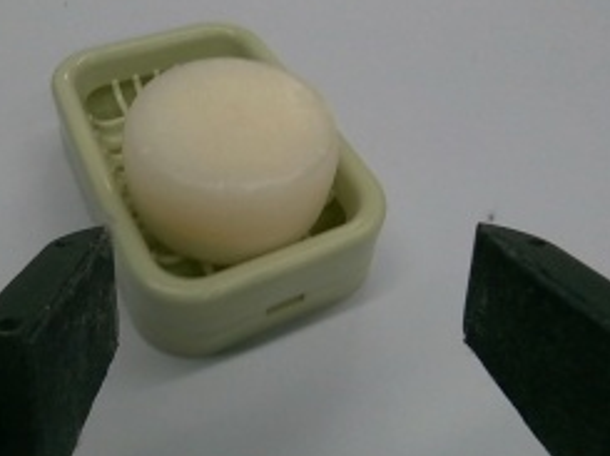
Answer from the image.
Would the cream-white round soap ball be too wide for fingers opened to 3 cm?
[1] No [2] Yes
[2] Yes
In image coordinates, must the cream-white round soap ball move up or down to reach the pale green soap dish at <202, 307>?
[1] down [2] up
[1] down
